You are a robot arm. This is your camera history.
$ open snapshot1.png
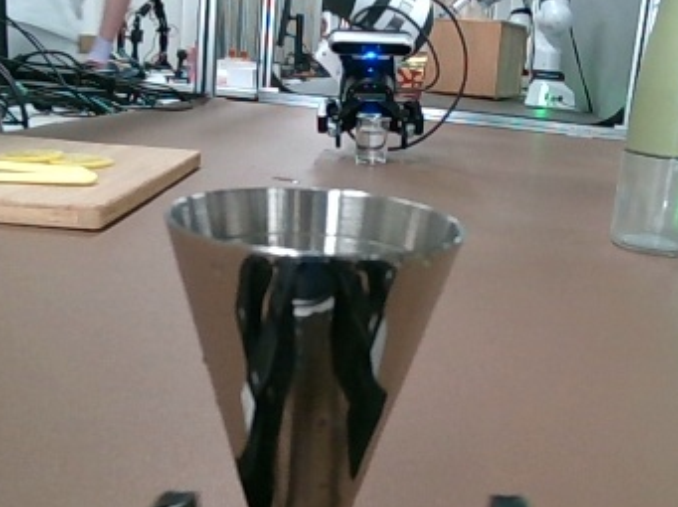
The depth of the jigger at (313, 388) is 0.112 m.
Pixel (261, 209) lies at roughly 0.139 m from the camera.
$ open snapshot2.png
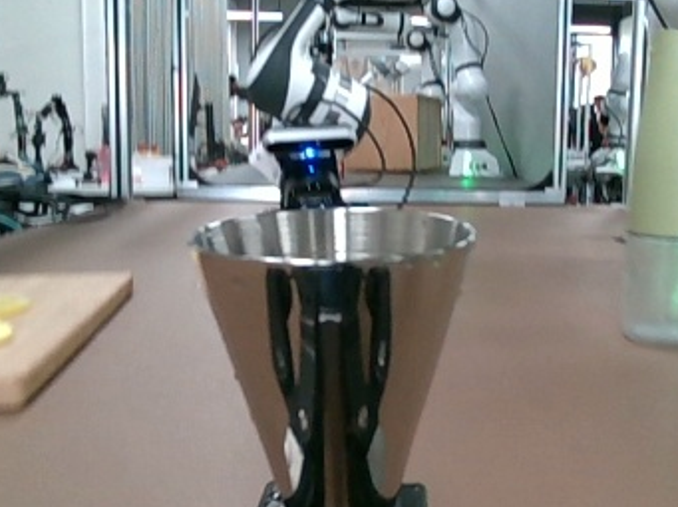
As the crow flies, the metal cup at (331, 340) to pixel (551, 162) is 2.557 m.
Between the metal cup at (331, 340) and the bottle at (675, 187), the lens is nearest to the metal cup.
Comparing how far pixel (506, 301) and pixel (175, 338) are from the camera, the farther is pixel (506, 301).
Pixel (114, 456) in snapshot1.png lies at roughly 0.268 m from the camera.
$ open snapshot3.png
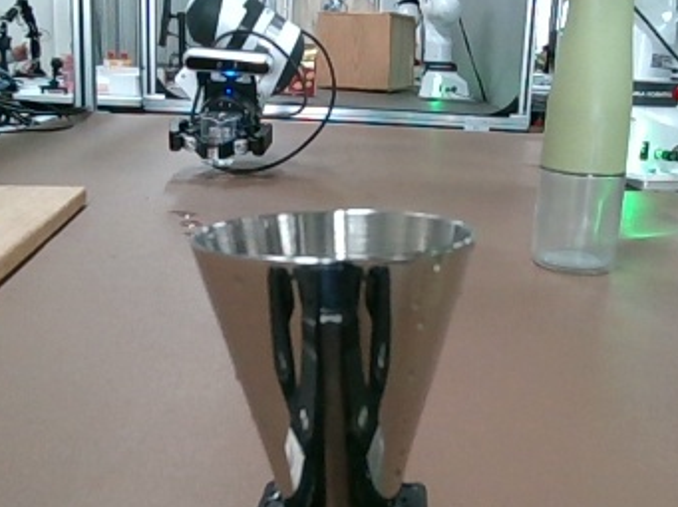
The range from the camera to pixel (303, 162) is 1.192 m.
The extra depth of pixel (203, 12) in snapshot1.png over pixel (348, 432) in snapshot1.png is 1.697 m.
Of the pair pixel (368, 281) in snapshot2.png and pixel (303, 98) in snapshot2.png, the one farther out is pixel (303, 98) in snapshot2.png.
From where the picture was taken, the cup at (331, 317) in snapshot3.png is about 0.106 m away.
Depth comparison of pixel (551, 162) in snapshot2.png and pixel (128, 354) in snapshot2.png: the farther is pixel (551, 162) in snapshot2.png.
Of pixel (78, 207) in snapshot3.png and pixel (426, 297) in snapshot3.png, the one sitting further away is pixel (78, 207) in snapshot3.png.
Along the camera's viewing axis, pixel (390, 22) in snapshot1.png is 1.030 m out.
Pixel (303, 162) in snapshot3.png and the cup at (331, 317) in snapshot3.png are 1.098 m apart.
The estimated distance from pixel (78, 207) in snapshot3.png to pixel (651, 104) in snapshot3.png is 0.788 m.
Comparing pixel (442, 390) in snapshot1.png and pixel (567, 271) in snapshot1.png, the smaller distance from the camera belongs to pixel (442, 390) in snapshot1.png.
